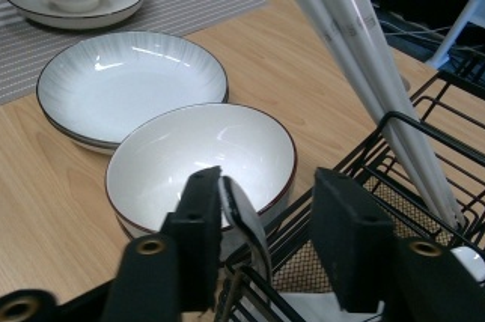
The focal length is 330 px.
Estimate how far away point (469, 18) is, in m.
1.445
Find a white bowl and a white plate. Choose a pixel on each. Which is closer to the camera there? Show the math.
White bowl: at (205, 136), depth ≈ 23.6 cm
White plate: at (130, 75), depth ≈ 36.3 cm
Depths: 23.6 < 36.3
Closer to the camera: white bowl
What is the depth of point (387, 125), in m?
0.158
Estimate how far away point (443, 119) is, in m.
0.394
